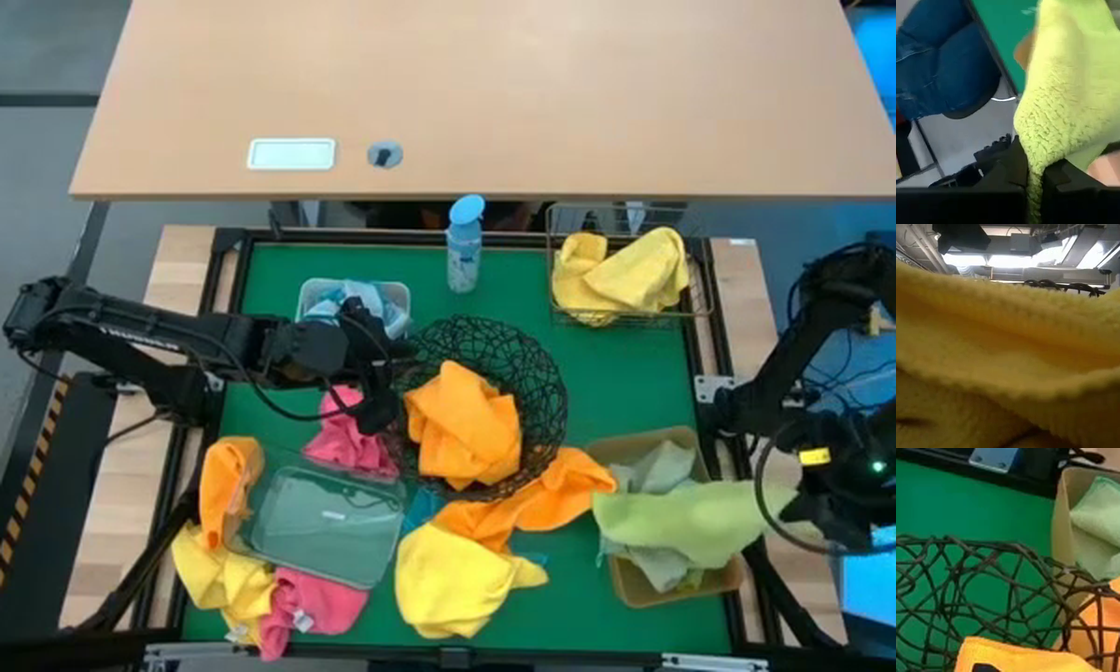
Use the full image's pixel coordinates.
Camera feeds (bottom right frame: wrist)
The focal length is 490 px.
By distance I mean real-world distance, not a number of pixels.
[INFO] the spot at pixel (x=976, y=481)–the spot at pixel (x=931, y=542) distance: 29.0 cm
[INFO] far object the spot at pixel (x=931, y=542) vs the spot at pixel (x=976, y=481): the spot at pixel (x=976, y=481)
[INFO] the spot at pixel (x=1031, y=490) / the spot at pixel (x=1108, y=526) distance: 12.4 cm
